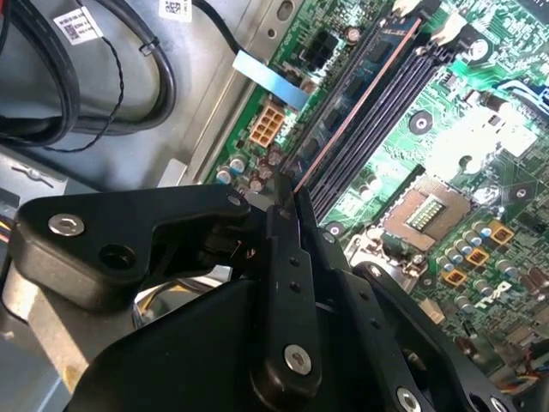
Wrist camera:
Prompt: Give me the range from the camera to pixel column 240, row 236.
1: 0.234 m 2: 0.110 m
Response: 2

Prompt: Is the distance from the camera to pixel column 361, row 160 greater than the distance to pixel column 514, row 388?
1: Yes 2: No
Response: 2

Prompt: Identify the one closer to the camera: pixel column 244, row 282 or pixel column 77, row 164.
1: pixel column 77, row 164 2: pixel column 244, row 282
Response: 2

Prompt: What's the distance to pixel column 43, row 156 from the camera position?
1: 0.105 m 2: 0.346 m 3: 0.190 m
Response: 3

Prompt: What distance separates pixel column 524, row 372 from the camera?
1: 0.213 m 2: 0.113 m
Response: 1

